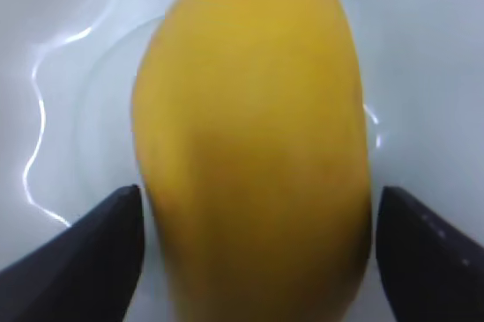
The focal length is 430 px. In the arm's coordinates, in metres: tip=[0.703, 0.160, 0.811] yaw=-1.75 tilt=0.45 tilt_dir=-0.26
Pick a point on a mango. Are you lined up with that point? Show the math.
Mango: pixel (249, 126)
Where the gripper would land: (259, 230)
Error right in the image ~ -0.004 m
Error up in the image ~ 0.029 m
Image right, in the arm's axes = (cos(yaw), sin(yaw)) = (cos(-1.75), sin(-1.75)) = (-0.178, -0.984)
Image up, in the arm's axes = (-sin(yaw), cos(yaw)) = (0.984, -0.178)
Move = error right * image right + error up * image up = -0.004 * (-0.178, -0.984) + 0.029 * (0.984, -0.178) = (0.029, -0.001) m
Target = tip + move = (0.703, 0.160) + (0.029, -0.001) = (0.732, 0.159) m
Length of the move = sqrt(0.029**2 + (-0.001)**2) = 0.029 m
Lined up (within 0.02 m)? 0.029 >= 0.02, so no
